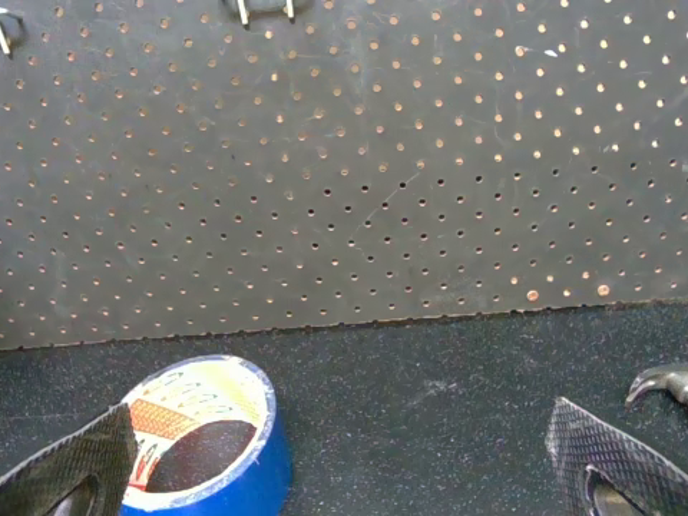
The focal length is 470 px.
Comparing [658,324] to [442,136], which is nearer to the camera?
[442,136]

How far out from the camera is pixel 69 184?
1.071 feet

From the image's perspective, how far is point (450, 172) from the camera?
313mm

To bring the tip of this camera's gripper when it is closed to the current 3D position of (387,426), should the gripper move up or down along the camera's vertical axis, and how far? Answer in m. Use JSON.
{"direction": "down", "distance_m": 0.067}

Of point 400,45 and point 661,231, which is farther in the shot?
point 661,231

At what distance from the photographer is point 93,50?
0.294 m

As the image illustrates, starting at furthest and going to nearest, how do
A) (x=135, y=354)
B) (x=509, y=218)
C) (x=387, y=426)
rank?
(x=135, y=354) > (x=509, y=218) > (x=387, y=426)

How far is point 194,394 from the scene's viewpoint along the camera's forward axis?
0.884 ft

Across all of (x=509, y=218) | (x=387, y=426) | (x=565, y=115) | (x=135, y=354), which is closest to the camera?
(x=387, y=426)

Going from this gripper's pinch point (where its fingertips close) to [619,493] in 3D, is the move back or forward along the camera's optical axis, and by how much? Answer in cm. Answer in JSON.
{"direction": "back", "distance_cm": 2.4}

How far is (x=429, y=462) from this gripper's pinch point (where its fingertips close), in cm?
17.7

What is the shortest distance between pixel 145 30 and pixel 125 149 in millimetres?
77

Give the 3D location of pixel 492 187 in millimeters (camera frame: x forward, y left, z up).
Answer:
(316, -99, 47)

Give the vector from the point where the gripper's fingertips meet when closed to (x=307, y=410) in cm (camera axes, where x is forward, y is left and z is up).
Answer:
(19.2, 2.3, -6.4)

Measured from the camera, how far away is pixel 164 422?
0.265m

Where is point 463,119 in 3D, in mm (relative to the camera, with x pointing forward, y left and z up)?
(300, -76, 88)

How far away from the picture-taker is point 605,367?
0.296m

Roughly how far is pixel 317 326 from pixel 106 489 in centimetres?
27.4

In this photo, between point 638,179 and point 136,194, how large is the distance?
340mm

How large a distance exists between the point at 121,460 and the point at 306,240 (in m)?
0.249

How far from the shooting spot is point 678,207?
317 millimetres

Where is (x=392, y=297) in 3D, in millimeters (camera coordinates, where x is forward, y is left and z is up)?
(348, -35, -29)

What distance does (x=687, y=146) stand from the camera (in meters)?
0.302

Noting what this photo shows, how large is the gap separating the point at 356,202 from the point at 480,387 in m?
0.145

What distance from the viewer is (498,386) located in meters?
0.293

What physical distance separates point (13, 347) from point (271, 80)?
0.299 metres
